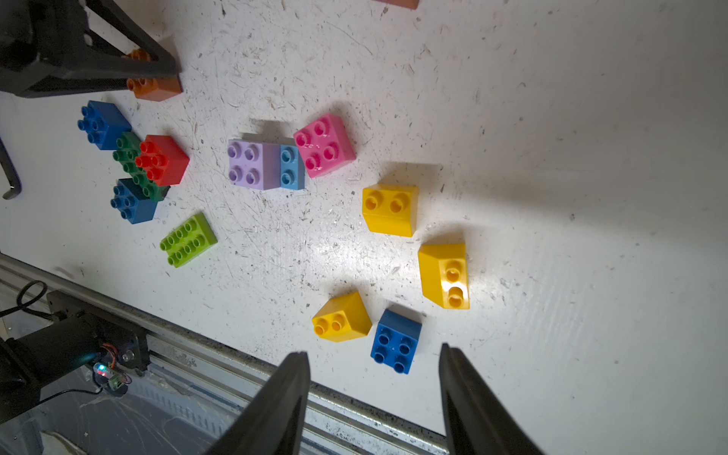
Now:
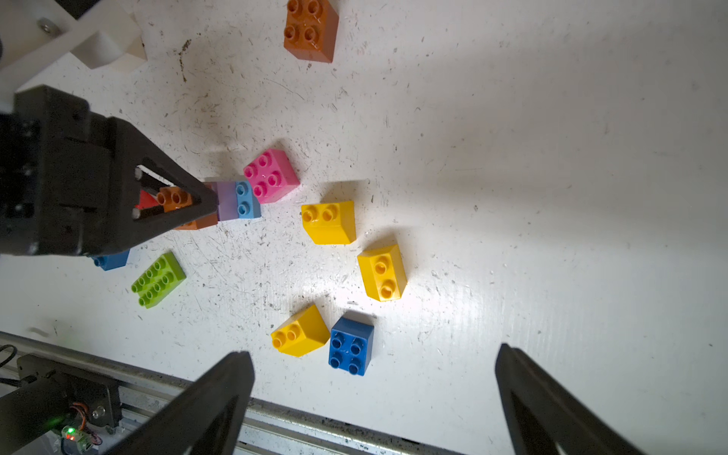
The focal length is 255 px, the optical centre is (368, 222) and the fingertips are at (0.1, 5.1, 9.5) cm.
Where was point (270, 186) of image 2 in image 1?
[325, 159]
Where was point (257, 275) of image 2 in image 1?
[296, 251]
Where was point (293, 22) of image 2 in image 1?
out of view
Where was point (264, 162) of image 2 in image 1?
[321, 130]
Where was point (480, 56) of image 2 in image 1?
[624, 22]
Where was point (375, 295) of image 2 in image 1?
[436, 299]
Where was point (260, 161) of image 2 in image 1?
[316, 128]
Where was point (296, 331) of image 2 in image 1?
[341, 322]
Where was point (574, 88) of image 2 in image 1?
out of view
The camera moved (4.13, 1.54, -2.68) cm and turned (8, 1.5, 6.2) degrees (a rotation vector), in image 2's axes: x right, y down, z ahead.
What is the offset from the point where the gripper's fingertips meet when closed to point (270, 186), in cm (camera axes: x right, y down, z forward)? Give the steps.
Match in image 1: (325, 159)
Lens distortion: small
Corrected for the turn = (325, 159) rotated by (-8, -1.5, -6.2) degrees = (315, 201)
Parallax in x = 315 - 270 = 45 px
Pixels from centre = 315 - 368 = -53 px
Depth = (focal length * move right - pixels from centre * move ahead) / parallax = (255 * 4.13 - (-53) * (-2.68)) / 45 = (1053.15 - 142.04) / 45 = 911.11 / 45 = 20.2 cm
Right of the camera ~ -7.8 cm
Down from the camera ~ -2.7 cm
Offset = (right, down, depth) - fingertips = (-7.8, -2.7, 20.2) - (0.1, 5.1, 9.5) = (-7.9, -7.8, 10.7) cm
Between the fingers? no
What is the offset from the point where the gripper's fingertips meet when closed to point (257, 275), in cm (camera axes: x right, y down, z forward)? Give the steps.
Match in image 1: (296, 251)
Lens distortion: small
Corrected for the turn = (296, 251) rotated by (-8, -1.5, -6.2) degrees = (292, 297)
Parallax in x = 292 - 257 = 35 px
Pixels from centre = 292 - 368 = -76 px
Depth = (focal length * move right - pixels from centre * move ahead) / parallax = (255 * 4.13 - (-76) * (-2.68)) / 35 = (1053.15 - 203.68) / 35 = 849.47 / 35 = 24.3 cm
Right of the camera ~ -10.6 cm
Down from the camera ~ 4.6 cm
Offset = (right, down, depth) - fingertips = (-10.6, 4.6, 24.3) - (0.1, 5.1, 9.5) = (-10.7, -0.5, 14.8) cm
Between the fingers? no
